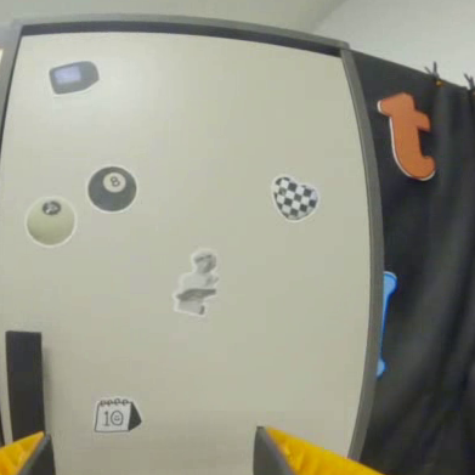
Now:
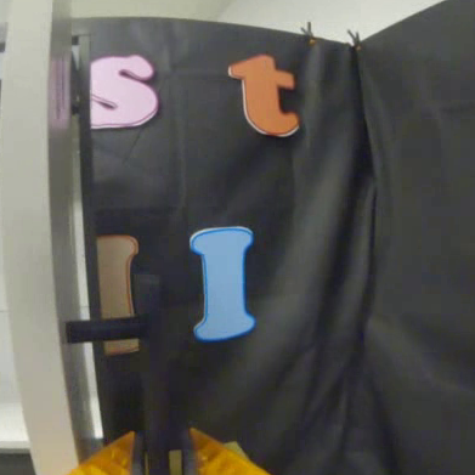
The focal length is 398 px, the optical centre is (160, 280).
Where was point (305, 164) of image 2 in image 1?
[438, 210]
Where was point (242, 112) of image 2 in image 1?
[390, 152]
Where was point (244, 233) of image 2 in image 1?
[391, 279]
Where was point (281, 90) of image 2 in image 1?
[420, 132]
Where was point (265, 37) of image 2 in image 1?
[399, 73]
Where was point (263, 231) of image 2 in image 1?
[403, 277]
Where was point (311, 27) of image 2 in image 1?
[437, 67]
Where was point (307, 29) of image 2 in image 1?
[433, 70]
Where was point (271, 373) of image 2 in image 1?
[390, 418]
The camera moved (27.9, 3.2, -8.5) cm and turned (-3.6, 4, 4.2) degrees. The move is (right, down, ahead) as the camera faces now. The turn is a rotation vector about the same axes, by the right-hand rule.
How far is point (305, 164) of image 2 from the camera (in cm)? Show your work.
Same point in image 1: (438, 210)
Lens distortion: too large to triangulate
Depth by eye ≈ 99.1 cm
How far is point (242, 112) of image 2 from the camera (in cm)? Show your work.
Same point in image 1: (390, 152)
Lens distortion: too large to triangulate
Depth by eye ≈ 93.8 cm
